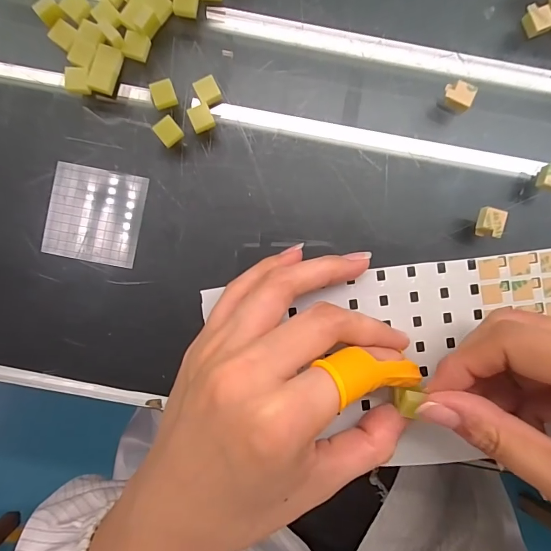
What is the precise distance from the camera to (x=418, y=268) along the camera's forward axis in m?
0.178

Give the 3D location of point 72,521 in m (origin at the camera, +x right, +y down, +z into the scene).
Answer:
(-0.116, 0.140, 0.211)

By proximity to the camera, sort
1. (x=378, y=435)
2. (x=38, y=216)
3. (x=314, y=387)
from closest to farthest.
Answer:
(x=314, y=387), (x=378, y=435), (x=38, y=216)

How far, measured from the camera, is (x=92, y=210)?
7.566ft

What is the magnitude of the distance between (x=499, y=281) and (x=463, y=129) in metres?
0.747

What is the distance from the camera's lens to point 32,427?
1.424m

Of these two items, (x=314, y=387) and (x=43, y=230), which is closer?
(x=314, y=387)

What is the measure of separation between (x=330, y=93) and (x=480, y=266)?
30.37 inches

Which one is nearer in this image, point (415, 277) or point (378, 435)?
point (378, 435)

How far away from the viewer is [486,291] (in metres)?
0.179

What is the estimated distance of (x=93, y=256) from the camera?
232.9cm

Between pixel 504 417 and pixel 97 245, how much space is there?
2519mm

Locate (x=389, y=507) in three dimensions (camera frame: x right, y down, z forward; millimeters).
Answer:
(83, 170, 279)

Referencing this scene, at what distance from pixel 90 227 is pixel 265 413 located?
8.241ft

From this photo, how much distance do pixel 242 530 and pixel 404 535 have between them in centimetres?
20.5

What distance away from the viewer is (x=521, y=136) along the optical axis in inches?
28.53

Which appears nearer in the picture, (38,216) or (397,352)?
(397,352)

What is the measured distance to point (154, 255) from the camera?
2.453m

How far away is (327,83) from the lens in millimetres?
821

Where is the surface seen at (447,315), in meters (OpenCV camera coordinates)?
(0.081, 0.019, 0.179)

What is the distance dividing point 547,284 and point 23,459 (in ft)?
5.916

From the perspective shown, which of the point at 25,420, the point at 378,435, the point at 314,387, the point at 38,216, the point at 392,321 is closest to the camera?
the point at 314,387

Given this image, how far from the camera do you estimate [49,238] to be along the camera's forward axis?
2282 mm
